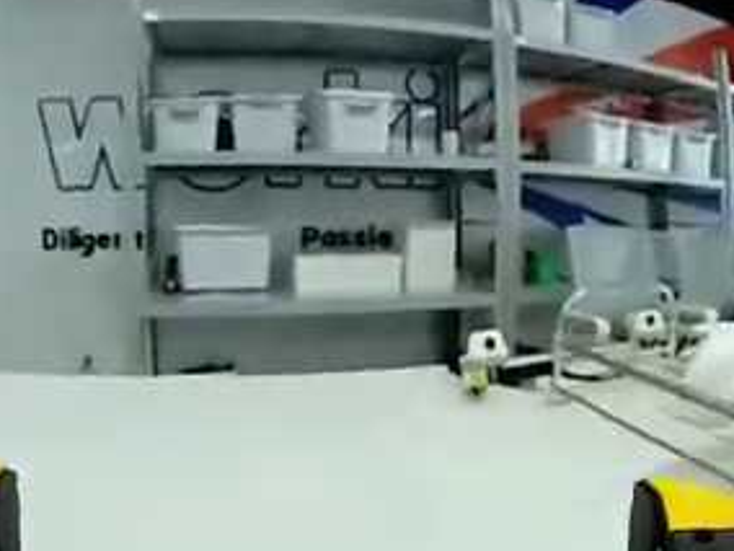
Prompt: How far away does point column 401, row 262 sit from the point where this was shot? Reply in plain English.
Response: 2.40 m or so.

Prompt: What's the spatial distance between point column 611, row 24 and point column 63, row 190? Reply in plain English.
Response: I'd say 2.89 m.

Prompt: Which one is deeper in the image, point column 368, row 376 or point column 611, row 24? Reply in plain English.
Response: Looks like point column 611, row 24.

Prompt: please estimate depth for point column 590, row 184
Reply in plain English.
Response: Its depth is about 3.07 m.

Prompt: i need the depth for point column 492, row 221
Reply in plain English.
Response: It's about 2.83 m away.

